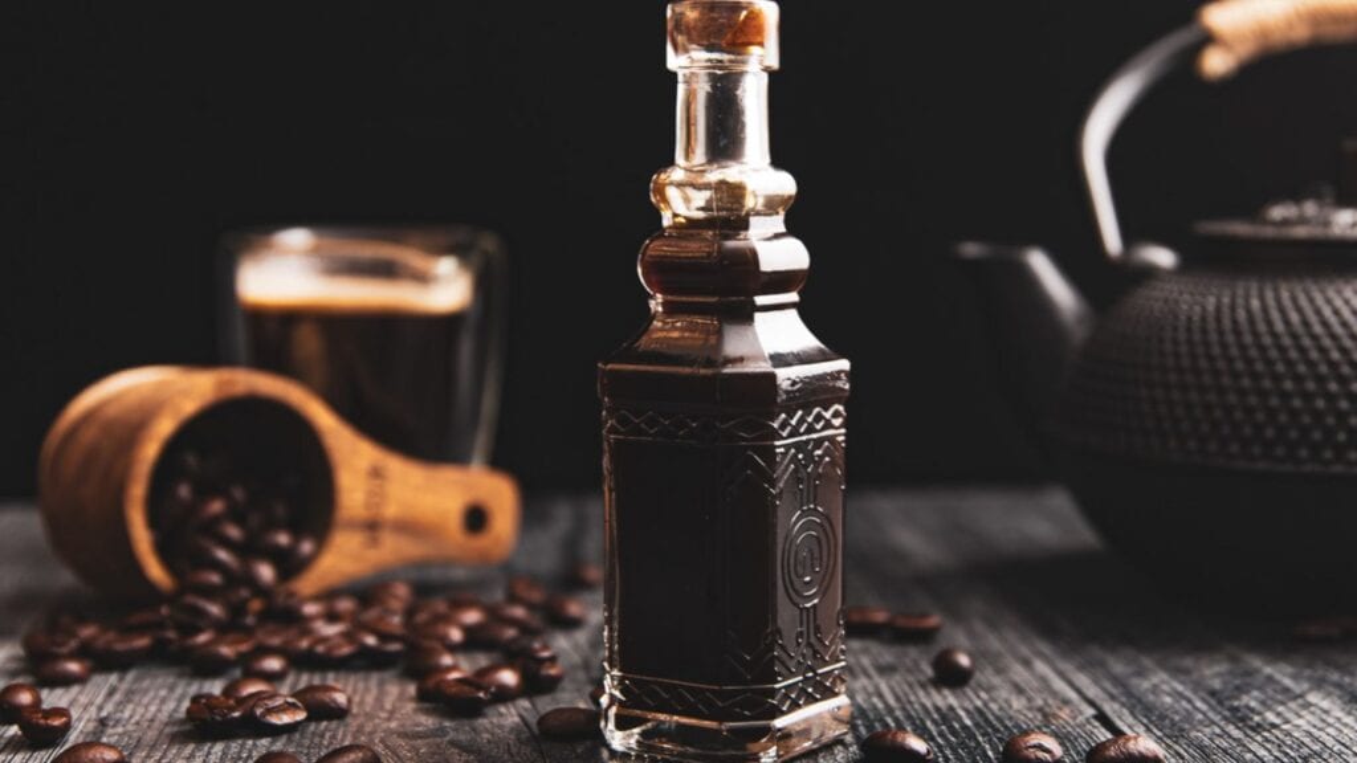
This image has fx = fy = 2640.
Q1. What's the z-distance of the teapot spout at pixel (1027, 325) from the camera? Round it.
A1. Close to 76 cm.

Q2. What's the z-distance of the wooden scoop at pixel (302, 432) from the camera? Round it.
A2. Close to 74 cm.

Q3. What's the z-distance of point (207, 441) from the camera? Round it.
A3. Close to 74 cm.

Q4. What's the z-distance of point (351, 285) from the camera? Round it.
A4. Close to 77 cm.

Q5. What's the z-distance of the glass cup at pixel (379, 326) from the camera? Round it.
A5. Close to 77 cm.

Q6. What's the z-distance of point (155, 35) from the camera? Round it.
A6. Close to 87 cm.

